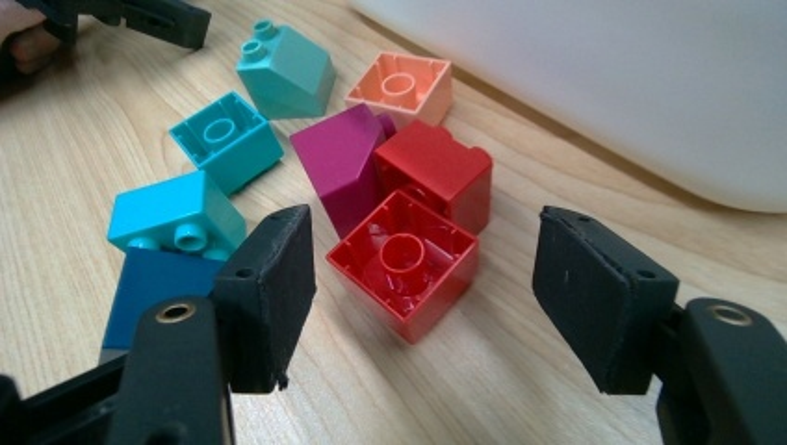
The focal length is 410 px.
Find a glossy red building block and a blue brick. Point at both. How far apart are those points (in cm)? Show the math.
Glossy red building block: at (405, 258), depth ≈ 12.1 cm
Blue brick: at (225, 138), depth ≈ 15.7 cm
Difference across the image ≈ 8.2 cm
Depth difference = 15.7 − 12.1 = 3.6 cm
Distance = √(difference across the image² + depth difference²) = √(8.2² + 3.6²) = 9.0 cm
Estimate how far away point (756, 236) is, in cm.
12.1
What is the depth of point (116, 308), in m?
0.109
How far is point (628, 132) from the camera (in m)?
0.126
